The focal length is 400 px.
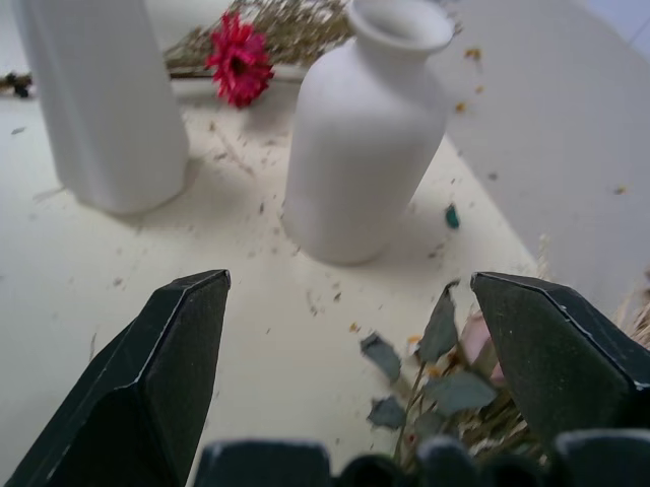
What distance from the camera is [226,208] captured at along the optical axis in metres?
0.276

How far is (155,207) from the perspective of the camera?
0.264 metres

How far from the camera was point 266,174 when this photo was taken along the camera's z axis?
0.993 feet

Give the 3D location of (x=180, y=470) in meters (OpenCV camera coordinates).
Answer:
(-0.024, 0.039, 0.067)

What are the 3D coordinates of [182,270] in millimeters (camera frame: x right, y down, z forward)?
(-84, 16, 243)

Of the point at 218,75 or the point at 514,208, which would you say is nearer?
the point at 218,75

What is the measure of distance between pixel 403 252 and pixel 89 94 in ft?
0.690

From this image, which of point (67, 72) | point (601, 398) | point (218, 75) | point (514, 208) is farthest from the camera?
point (514, 208)

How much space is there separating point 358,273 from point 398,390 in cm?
7.7

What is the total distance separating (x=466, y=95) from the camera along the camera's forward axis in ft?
1.409

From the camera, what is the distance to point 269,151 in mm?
317

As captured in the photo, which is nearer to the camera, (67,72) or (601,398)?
(601,398)

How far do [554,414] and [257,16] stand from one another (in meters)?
0.330

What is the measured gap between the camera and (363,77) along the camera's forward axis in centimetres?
17.8

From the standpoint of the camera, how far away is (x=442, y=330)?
197 millimetres

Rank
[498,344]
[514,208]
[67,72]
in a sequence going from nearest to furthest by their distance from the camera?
[498,344]
[67,72]
[514,208]

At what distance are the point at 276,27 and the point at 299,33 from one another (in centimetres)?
1.9

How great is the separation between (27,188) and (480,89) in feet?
1.430

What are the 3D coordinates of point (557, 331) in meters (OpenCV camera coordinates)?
(0.043, 0.016, 0.072)

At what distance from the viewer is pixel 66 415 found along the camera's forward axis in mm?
56

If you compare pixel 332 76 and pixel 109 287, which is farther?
pixel 109 287

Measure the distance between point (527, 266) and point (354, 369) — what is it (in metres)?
0.169

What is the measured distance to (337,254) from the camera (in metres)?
0.253
